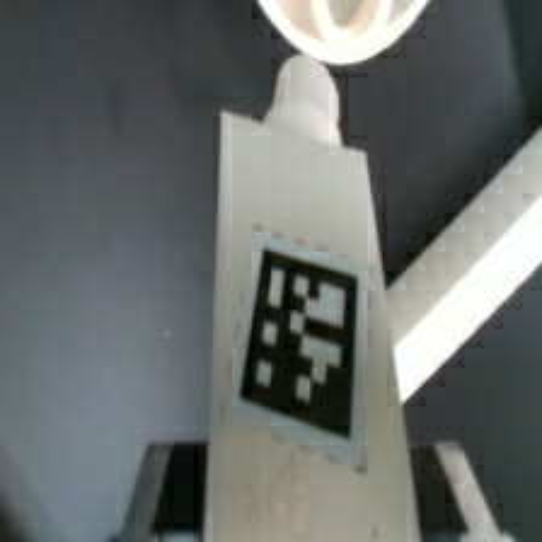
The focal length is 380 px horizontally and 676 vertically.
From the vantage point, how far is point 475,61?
20.3 centimetres

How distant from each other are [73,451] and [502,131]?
26.7cm

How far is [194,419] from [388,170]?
0.460ft

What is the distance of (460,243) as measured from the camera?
210mm

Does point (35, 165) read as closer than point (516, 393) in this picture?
Yes

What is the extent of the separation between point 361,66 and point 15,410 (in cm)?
21.8

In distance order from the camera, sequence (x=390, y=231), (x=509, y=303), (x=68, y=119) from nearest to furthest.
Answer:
(x=68, y=119) < (x=390, y=231) < (x=509, y=303)

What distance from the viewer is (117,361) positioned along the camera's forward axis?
0.218 meters

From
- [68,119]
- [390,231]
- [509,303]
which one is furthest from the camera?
[509,303]

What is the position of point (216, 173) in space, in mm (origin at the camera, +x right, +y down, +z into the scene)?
(-31, -28, 200)

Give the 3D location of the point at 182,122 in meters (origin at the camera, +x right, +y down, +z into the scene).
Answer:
(-0.046, -0.041, 0.192)

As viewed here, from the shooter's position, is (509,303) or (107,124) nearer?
(107,124)

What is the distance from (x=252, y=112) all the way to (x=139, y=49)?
0.186ft

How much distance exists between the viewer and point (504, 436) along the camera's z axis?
266 millimetres

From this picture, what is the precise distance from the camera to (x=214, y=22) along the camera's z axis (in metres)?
0.184

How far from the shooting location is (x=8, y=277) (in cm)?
19.9

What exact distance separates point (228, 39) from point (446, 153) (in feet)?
0.406

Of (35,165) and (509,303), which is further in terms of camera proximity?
(509,303)

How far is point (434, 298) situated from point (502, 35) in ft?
0.281

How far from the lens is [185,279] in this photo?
0.211 m

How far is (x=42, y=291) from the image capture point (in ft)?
0.667

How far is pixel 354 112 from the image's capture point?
20.2cm

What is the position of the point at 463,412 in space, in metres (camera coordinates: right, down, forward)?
(0.126, 0.055, 0.256)
